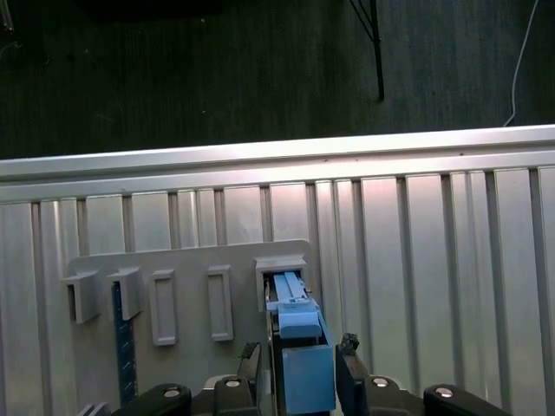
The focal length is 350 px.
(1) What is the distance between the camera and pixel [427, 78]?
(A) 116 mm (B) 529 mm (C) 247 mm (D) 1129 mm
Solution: D
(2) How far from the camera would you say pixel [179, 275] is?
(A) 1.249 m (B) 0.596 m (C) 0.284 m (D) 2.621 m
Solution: C
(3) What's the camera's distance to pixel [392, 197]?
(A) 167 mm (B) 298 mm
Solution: B
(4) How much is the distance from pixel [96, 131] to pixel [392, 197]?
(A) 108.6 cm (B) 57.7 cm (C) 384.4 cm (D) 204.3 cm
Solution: A
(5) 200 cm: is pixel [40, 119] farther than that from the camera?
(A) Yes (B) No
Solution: B
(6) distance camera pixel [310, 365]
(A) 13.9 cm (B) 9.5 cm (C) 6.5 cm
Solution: A
